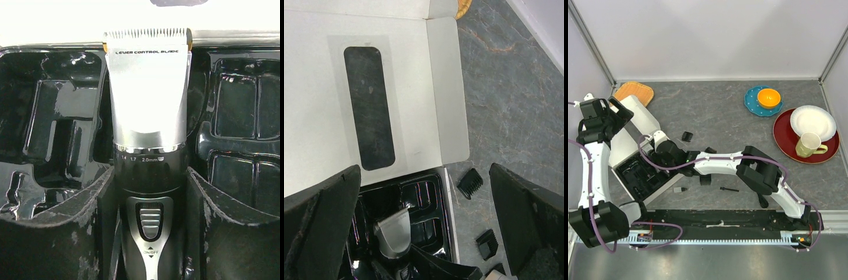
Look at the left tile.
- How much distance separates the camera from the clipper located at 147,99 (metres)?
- I'd say 0.110 m.
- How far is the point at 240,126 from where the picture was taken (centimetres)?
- It's roughly 14.6 cm from the lens.
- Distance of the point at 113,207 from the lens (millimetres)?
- I'd say 122 mm.
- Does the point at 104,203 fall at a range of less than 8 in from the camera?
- Yes
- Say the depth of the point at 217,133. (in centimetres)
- Approximately 14.9 cm.
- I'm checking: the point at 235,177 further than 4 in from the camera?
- Yes
